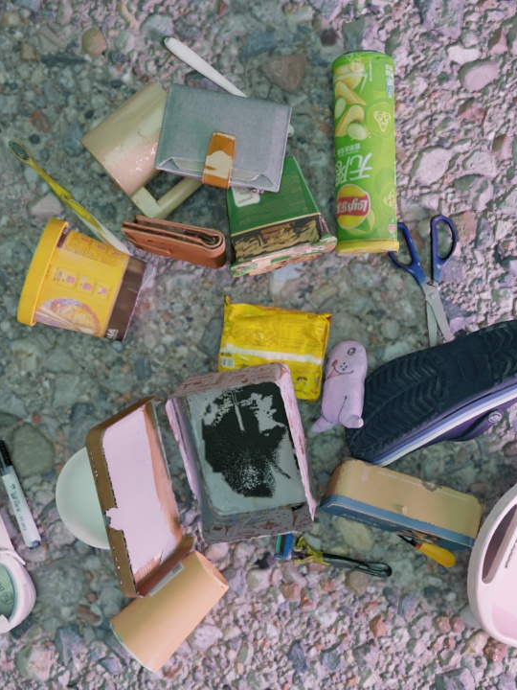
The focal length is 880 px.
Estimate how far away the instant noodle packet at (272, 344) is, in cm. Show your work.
Endpoints: (220, 339), (324, 356)
True span ~ 12.0 cm
Span in pixels = sqrt((324 - 220)**2 + (356 - 339)**2) = 105 px
Depth = focal length * true span / span in pixels = 880 * 12.0 / 105 = 100.6 cm
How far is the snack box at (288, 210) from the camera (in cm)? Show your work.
Endpoints: (229, 269), (324, 219)
True span ~ 11.7 cm
Span in pixels = sqrt((324 - 229)**2 + (269 - 219)**2) = 107 px
Depth = focal length * true span / span in pixels = 880 * 11.7 / 107 = 96.2 cm
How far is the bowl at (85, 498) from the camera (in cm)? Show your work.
Endpoints: (78, 450), (105, 549)
True span ~ 11.5 cm
Span in pixels = sqrt((105 - 78)**2 + (549 - 450)**2) = 103 px
Depth = focal length * true span / span in pixels = 880 * 11.5 / 103 = 98.3 cm
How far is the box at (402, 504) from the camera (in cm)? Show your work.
Endpoints: (329, 482), (478, 528)
True span ~ 17.5 cm
Span in pixels = sqrt((478 - 329)**2 + (528 - 482)**2) = 156 px
Depth = focal length * true span / span in pixels = 880 * 17.5 / 156 = 98.7 cm
